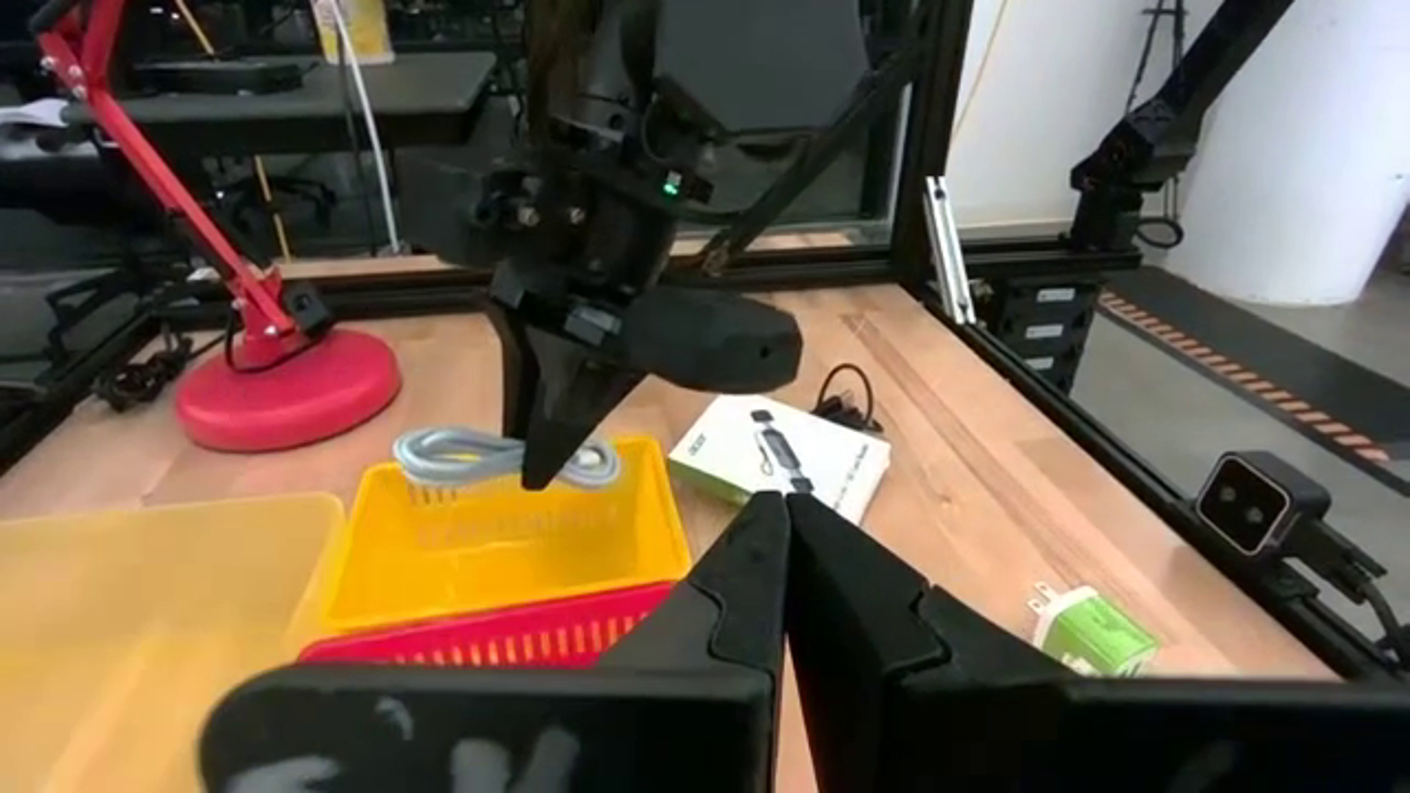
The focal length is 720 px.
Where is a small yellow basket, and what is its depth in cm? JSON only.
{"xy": [481, 547], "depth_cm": 39.6}
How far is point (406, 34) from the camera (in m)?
1.288
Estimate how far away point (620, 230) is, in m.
0.248
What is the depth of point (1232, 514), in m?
0.391
